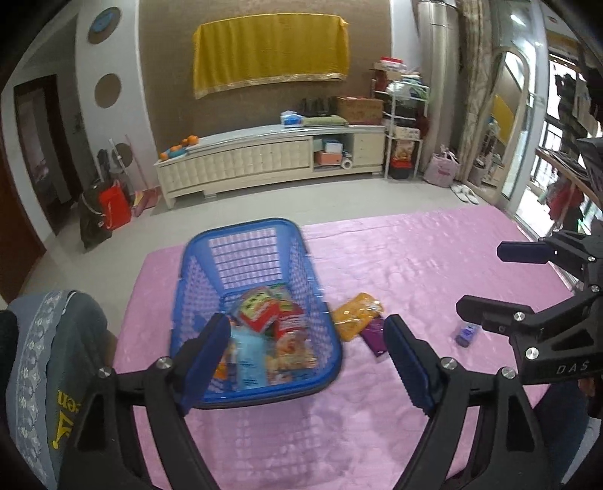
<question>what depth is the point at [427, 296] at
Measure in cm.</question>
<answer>around 38.6 cm</answer>
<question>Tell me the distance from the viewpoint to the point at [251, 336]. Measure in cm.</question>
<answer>around 25.2 cm</answer>
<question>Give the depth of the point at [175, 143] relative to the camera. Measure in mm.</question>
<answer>around 1531 mm</answer>
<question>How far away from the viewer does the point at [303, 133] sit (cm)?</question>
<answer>around 141.3 cm</answer>
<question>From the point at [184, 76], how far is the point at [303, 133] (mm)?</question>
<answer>around 1074 mm</answer>
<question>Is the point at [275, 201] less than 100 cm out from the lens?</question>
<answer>no</answer>
